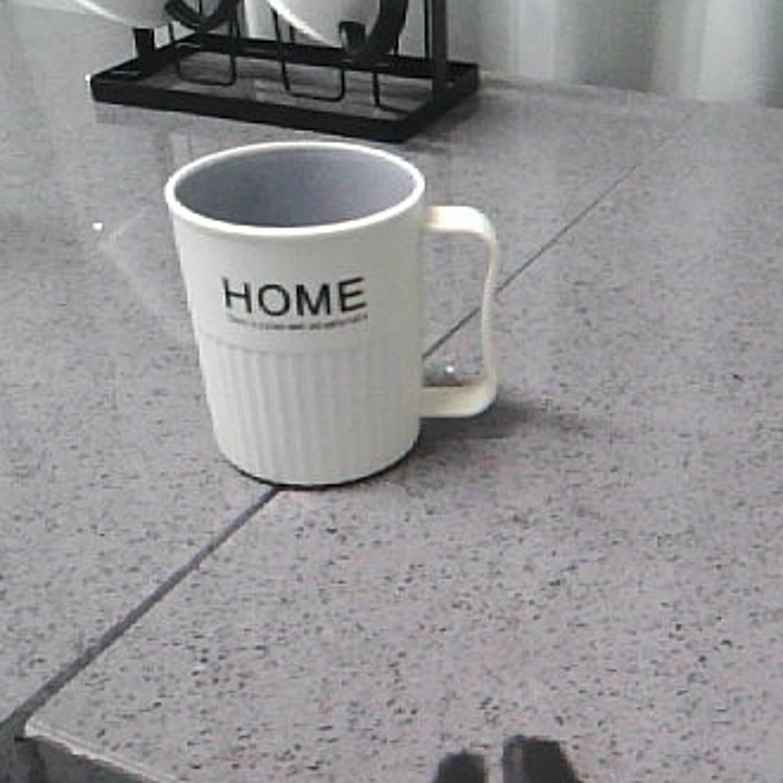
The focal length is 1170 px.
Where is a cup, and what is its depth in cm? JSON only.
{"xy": [300, 236], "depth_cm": 34.9}
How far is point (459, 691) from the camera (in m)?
0.329
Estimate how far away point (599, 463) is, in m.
0.424
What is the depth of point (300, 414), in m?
0.388
